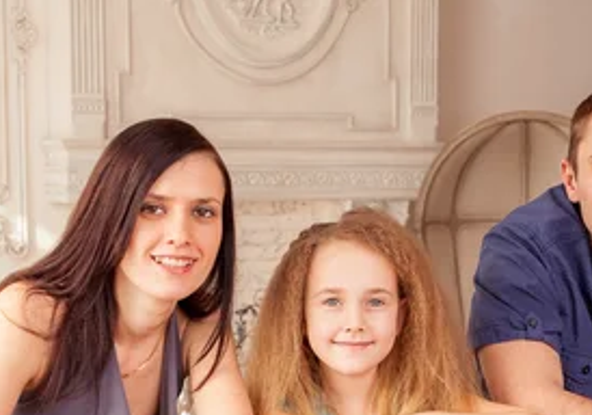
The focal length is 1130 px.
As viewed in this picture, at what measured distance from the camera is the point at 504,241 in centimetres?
242

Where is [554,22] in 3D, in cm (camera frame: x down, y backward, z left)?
(-101, -633, -141)

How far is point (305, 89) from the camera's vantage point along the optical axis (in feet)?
18.3

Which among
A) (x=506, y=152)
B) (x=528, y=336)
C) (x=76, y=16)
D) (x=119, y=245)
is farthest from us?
(x=506, y=152)

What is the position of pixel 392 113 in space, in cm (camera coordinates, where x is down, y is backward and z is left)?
(-47, -575, -48)

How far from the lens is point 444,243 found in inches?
234

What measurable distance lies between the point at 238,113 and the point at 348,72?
2.04 ft

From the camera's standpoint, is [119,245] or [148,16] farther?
[148,16]

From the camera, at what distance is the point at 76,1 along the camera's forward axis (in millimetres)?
5101

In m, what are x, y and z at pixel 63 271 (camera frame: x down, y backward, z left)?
(0.10, -1.84, 0.38)

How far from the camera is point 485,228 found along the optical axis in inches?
239

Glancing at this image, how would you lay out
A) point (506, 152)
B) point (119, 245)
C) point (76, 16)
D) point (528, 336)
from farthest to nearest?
point (506, 152), point (76, 16), point (528, 336), point (119, 245)

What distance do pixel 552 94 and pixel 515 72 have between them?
257mm

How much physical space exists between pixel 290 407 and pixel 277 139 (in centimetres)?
360

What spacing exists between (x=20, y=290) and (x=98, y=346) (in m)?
0.16

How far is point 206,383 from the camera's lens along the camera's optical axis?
1908 mm

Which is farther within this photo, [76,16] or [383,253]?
[76,16]

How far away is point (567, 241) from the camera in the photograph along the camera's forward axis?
2.40 metres

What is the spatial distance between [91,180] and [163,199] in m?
0.12

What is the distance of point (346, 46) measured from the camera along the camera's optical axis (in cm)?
566

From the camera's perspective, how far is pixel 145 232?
1832 mm

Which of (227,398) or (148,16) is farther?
(148,16)

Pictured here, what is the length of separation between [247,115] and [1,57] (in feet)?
3.89
